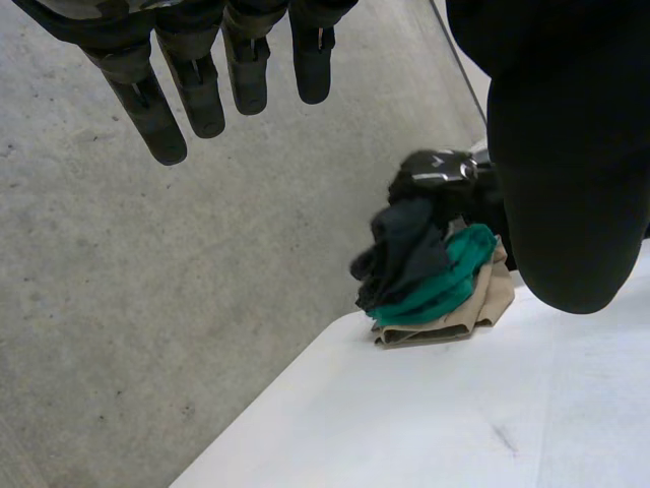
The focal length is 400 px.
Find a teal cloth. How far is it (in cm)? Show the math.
Position in the image: (441, 294)
Edges: (396, 324), (494, 236)
Apparent size = sqrt((494 - 396)^2 + (324 - 236)^2) = 132 px
Real size ≈ 21.7 cm
Distance = focal length * real size / apparent size = 400 * 21.7 / 132 = 65.8 cm
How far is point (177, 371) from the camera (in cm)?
68.7
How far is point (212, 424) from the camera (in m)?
0.706
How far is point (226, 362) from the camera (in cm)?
76.2
